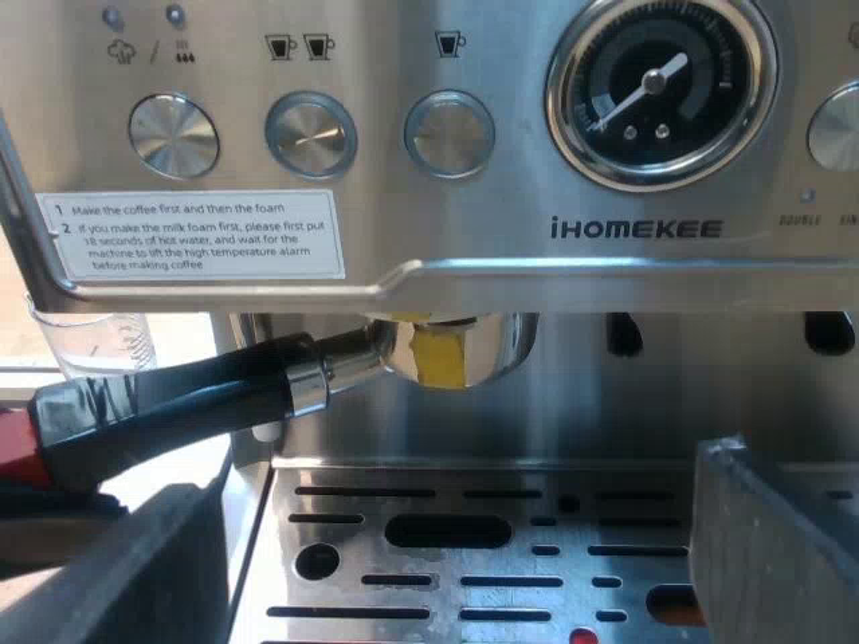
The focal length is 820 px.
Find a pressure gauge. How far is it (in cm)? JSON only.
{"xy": [661, 90], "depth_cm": 17.4}
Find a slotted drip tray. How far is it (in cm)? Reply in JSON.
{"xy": [368, 556], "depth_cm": 35.7}
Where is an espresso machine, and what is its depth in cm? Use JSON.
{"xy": [553, 228], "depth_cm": 19.4}
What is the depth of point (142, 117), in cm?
18.0
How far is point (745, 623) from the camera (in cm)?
9.6
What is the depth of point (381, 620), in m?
0.332
